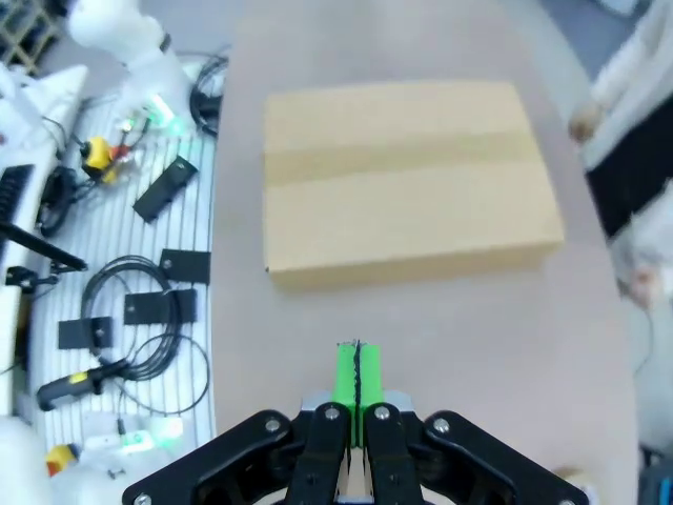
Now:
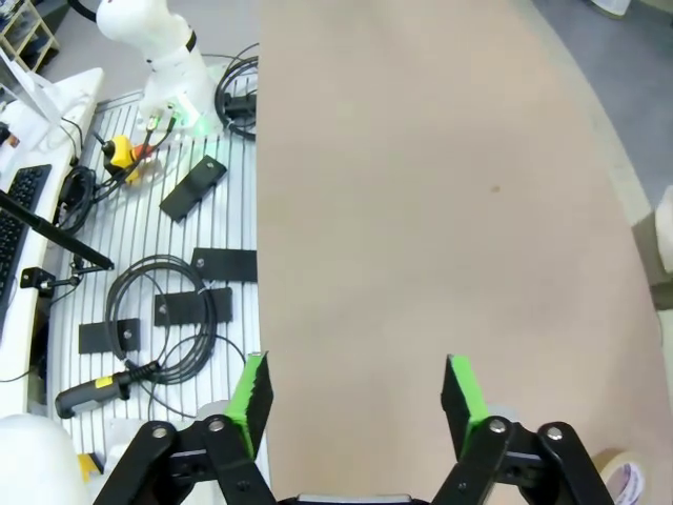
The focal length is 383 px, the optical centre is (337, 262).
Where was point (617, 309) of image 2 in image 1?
[582, 328]
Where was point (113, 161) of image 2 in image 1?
[89, 162]
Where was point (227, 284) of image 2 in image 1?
[192, 285]
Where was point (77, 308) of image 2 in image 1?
[57, 305]
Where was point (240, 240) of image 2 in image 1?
[206, 242]
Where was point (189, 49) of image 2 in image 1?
[163, 51]
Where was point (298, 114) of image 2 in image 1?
[260, 118]
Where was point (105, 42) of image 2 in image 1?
hidden
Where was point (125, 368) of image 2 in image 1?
[99, 365]
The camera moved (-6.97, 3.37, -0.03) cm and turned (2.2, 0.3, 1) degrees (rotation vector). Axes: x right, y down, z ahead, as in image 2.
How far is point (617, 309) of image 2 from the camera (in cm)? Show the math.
In image 1: (582, 328)
Lens distortion: too large to triangulate
Depth by eye ≈ 45.7 cm
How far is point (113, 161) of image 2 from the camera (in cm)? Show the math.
In image 1: (89, 162)
Lens distortion: too large to triangulate
Depth by eye ≈ 68.8 cm
